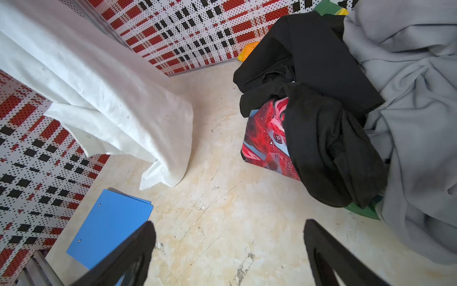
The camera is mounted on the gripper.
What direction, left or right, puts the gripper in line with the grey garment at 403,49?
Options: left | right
right
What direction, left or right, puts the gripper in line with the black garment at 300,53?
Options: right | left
right
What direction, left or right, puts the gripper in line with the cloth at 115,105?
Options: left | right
left
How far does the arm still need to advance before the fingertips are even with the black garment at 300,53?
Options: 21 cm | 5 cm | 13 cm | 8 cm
21 cm
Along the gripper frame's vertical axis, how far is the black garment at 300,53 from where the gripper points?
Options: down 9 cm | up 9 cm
up 9 cm
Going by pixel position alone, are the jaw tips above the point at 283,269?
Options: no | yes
yes
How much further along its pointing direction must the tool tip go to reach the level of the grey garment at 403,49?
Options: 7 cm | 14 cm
14 cm
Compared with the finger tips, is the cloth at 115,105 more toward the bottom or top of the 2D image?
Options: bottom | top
top
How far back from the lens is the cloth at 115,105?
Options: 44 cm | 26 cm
26 cm
